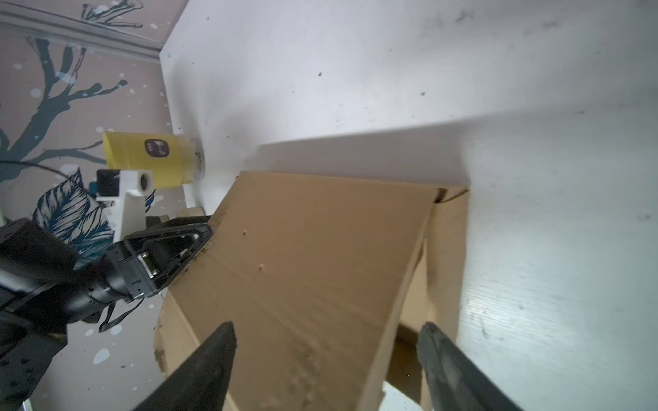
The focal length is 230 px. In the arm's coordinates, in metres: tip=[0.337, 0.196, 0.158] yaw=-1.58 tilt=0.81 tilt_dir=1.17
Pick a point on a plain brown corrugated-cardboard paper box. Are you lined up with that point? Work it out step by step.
Plain brown corrugated-cardboard paper box: pixel (302, 270)
Going straight down, the gripper lands at: (387, 284)
Error right in the image ≈ -0.064 m
Error up in the image ≈ -0.011 m (measured parallel to the ground, though from here the point appears above the landing spot)
Image right, in the arm's axes = (cos(yaw), sin(yaw)) = (cos(-1.58), sin(-1.58)) = (-0.009, -1.000)
Image up, in the arm's axes = (-sin(yaw), cos(yaw)) = (1.000, -0.009)
Move = error right × image right + error up × image up = -0.064 × (-0.009, -1.000) + (-0.011) × (1.000, -0.009) = (-0.010, 0.064) m
New position = tip + move = (0.337, 0.196) + (-0.010, 0.064) = (0.327, 0.260) m
Distance to move = √((-0.010)² + 0.064²) = 0.065 m
Lined up (within 0.02 m)? 0.065 ≥ 0.02, so no
